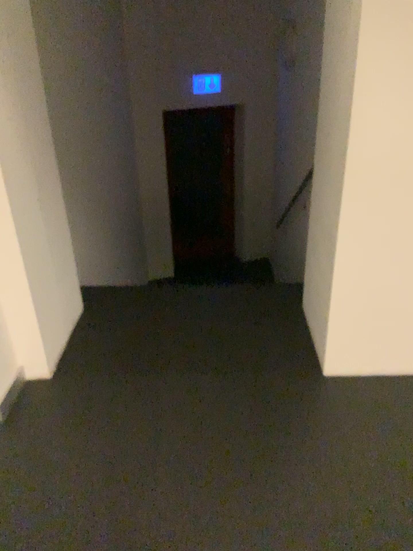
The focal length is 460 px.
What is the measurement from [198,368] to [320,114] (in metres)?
1.25

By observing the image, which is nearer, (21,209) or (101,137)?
(21,209)

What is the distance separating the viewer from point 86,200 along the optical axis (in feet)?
10.8

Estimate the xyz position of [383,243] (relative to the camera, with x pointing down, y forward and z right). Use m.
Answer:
(-0.10, 1.77, 0.68)

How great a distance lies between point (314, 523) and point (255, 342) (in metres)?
0.97

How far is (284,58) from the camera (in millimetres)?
4500

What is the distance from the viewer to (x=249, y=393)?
6.48 feet

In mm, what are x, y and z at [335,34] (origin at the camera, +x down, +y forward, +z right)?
(-886, 1752, 490)

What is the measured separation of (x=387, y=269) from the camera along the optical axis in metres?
1.82

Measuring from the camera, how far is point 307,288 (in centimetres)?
237

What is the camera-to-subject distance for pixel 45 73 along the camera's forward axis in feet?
7.06

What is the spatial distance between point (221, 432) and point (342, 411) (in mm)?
500

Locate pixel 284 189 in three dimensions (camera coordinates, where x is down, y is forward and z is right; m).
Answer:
(-0.85, 4.93, 0.83)

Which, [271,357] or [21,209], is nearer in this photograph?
[21,209]

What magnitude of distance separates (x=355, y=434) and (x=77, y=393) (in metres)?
1.15

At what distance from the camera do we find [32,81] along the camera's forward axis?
194cm

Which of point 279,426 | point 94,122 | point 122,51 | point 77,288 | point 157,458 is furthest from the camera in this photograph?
point 122,51

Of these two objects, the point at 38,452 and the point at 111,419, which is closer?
the point at 38,452

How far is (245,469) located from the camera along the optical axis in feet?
5.37

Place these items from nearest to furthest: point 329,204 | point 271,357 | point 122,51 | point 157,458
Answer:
point 157,458 → point 329,204 → point 271,357 → point 122,51

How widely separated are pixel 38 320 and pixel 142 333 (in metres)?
0.58

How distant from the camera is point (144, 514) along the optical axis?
1483 mm

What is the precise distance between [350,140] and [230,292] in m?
1.35
